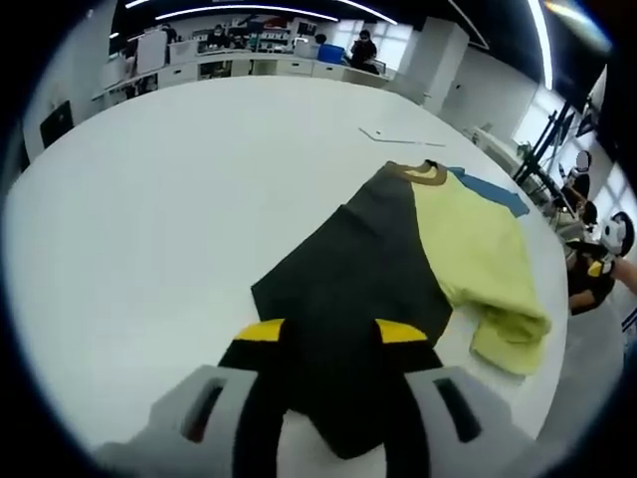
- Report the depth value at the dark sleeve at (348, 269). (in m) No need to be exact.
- Roughly 0.16 m.
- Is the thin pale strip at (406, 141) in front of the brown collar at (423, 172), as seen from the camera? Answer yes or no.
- No.
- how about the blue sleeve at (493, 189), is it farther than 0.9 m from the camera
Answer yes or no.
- No.
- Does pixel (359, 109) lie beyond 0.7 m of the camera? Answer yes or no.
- No.
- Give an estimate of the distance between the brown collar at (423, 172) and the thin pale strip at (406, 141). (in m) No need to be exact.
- Roughly 0.14 m.
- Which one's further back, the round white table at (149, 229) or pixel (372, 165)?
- Pixel (372, 165).
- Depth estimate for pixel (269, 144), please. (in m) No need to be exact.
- Roughly 0.27 m.
